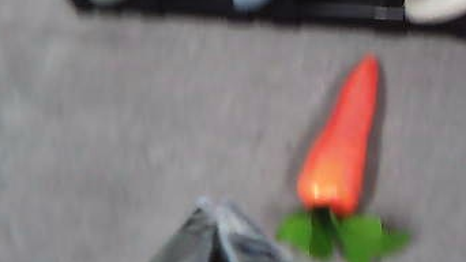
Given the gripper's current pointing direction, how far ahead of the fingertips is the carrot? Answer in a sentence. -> Along the gripper's pointing direction, the carrot lies ahead of the fingertips by 24.3 cm.
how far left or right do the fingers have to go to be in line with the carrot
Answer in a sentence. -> The left-right offset of the carrot with respect to the end effector is 7.6 cm right.
